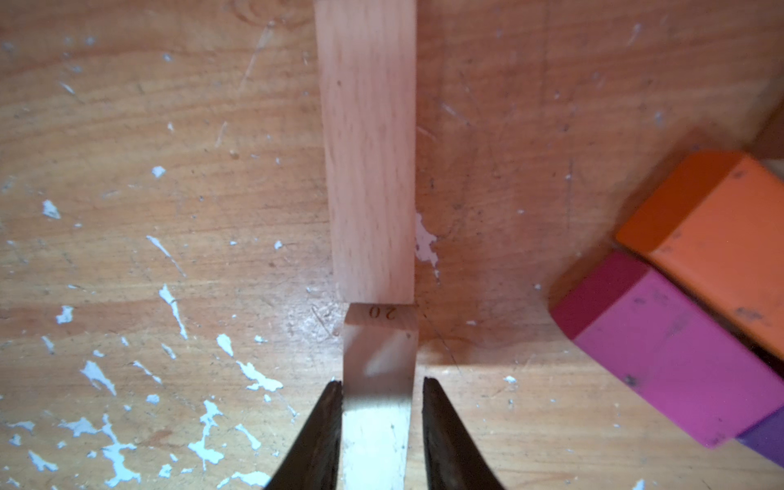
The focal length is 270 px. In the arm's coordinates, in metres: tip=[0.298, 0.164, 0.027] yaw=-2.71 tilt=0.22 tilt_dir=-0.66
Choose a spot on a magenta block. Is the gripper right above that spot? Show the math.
Magenta block: at (651, 337)
Going straight down, the gripper lands at: (386, 396)
Gap right in the picture ≈ 0.079 m
Gap up in the picture ≈ 0.028 m
Picture right, in the arm's axes = (cos(yaw), sin(yaw)) = (cos(-2.71), sin(-2.71)) = (-0.908, -0.418)
Picture up, in the arm's axes = (-sin(yaw), cos(yaw)) = (0.418, -0.908)
Move = gap right × picture right + gap up × picture up = 0.079 × (-0.908, -0.418) + 0.028 × (0.418, -0.908) = (-0.060, -0.058) m
Target = tip + move = (0.298, 0.164) + (-0.060, -0.058) = (0.238, 0.106) m
Distance to move = √((-0.060)² + (-0.058)²) = 0.083 m
Lined up (within 0.02 m)? 0.083 ≥ 0.02, so no
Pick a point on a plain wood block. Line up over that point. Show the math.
Plain wood block: at (379, 327)
Going straight down, the gripper lands at: (386, 396)
Gap right in the picture ≈ -0.001 m
Gap up in the picture ≈ 0.031 m
Picture right, in the arm's axes = (cos(yaw), sin(yaw)) = (cos(-2.71), sin(-2.71)) = (-0.908, -0.418)
Picture up, in the arm's axes = (-sin(yaw), cos(yaw)) = (0.418, -0.908)
Move = gap right × picture right + gap up × picture up = -0.001 × (-0.908, -0.418) + 0.031 × (0.418, -0.908) = (0.014, -0.028) m
Target = tip + move = (0.298, 0.164) + (0.014, -0.028) = (0.312, 0.136) m
Distance to move = √(0.014² + (-0.028)²) = 0.031 m
Lined up before the move (within 0.02 m)? 0.031 ≥ 0.02, so no
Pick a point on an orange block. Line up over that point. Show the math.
Orange block: at (706, 228)
Going straight down, the gripper lands at: (386, 396)
Gap right in the picture ≈ 0.083 m
Gap up in the picture ≈ 0.059 m
Picture right, in the arm's axes = (cos(yaw), sin(yaw)) = (cos(-2.71), sin(-2.71)) = (-0.908, -0.418)
Picture up, in the arm's axes = (-sin(yaw), cos(yaw)) = (0.418, -0.908)
Move = gap right × picture right + gap up × picture up = 0.083 × (-0.908, -0.418) + 0.059 × (0.418, -0.908) = (-0.051, -0.088) m
Target = tip + move = (0.298, 0.164) + (-0.051, -0.088) = (0.247, 0.076) m
Distance to move = √((-0.051)² + (-0.088)²) = 0.102 m
Lined up before the move (within 0.02 m)? 0.102 ≥ 0.02, so no
